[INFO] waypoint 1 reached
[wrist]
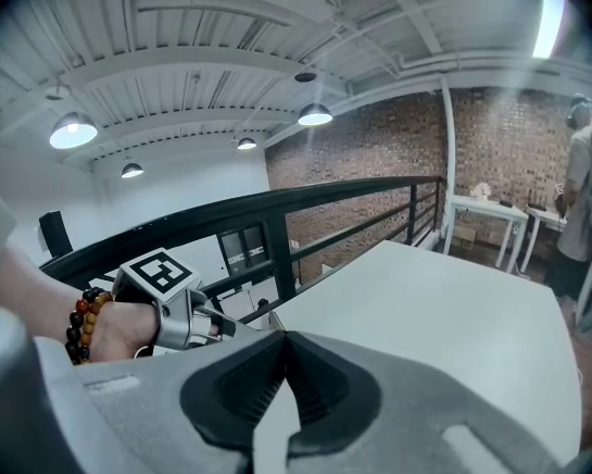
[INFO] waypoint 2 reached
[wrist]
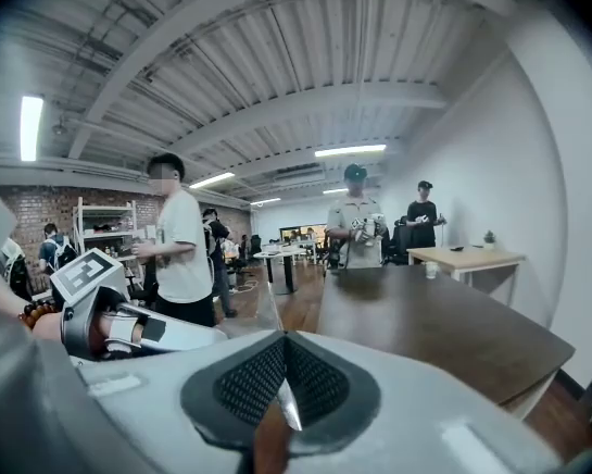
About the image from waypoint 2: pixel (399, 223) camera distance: 3.45 meters
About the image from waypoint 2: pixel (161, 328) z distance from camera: 0.10 meters
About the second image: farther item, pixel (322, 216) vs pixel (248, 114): Pixel (322, 216)
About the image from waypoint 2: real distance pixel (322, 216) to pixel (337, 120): 2.75 meters
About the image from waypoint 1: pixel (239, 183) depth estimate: 5.05 meters
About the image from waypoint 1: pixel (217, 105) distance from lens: 2.78 meters
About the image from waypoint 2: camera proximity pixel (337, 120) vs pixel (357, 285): Pixel (357, 285)
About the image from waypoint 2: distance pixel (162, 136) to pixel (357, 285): 3.52 meters
